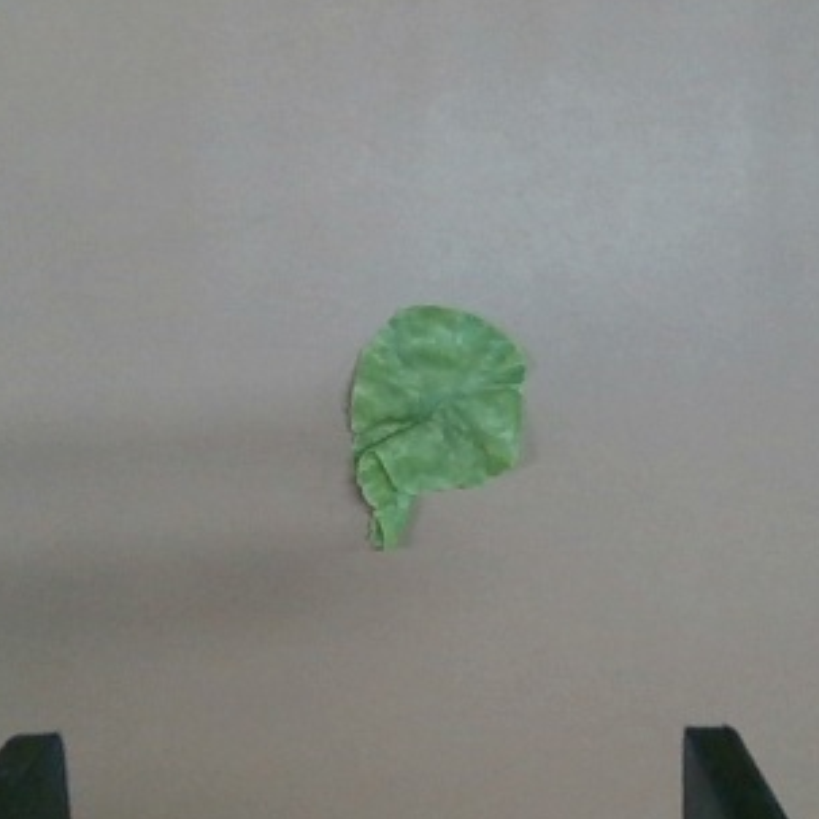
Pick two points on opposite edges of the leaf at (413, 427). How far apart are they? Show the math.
True size: about 10.0 cm
Edges: (352, 427), (520, 427)
Apparent size = 520 - 352 = 168 px
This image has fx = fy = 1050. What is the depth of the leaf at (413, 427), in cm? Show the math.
Distance from the camera = focal length * true size / apparent size = 1050 * 10.0 / 168 = 62.5 cm
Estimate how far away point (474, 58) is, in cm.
61.7
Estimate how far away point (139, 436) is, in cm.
62.2
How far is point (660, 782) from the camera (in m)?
0.647
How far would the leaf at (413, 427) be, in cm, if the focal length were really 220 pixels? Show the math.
Distance from the camera = focal length * true size / apparent size = 220 * 10.0 / 168 = 13.1 cm
